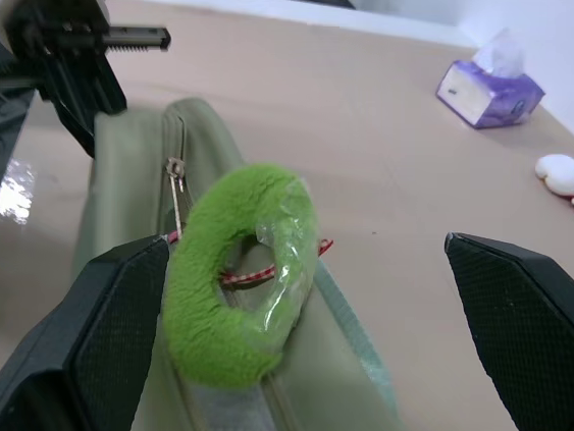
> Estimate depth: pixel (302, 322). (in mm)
Roughly 139 mm.
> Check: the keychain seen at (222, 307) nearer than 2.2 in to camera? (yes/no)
No
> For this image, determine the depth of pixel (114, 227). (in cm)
It's about 15.3 cm away.
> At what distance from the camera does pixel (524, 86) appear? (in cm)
Estimated at 54.9 cm.
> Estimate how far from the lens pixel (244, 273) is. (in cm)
Approximately 15.1 cm.
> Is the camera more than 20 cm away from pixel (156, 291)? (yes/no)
No
